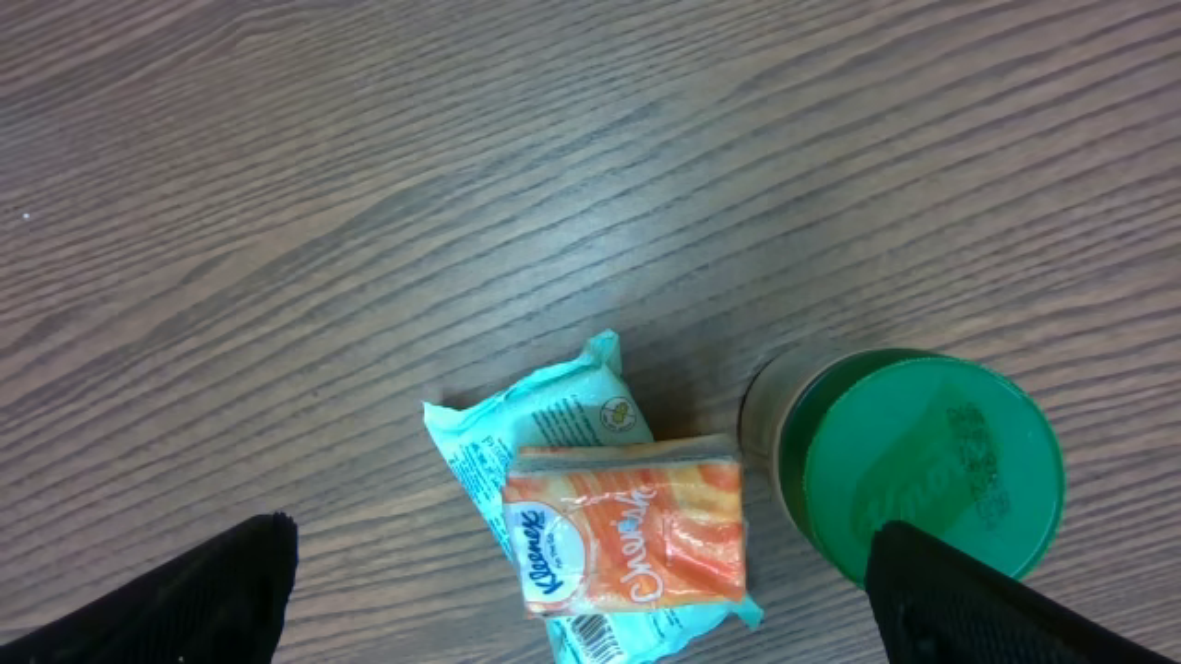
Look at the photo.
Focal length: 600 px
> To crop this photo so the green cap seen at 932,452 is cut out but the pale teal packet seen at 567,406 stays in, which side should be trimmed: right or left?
Right.
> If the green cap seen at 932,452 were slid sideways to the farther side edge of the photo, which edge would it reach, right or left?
Left.
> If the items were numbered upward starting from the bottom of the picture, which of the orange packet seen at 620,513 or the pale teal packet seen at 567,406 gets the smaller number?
The orange packet.
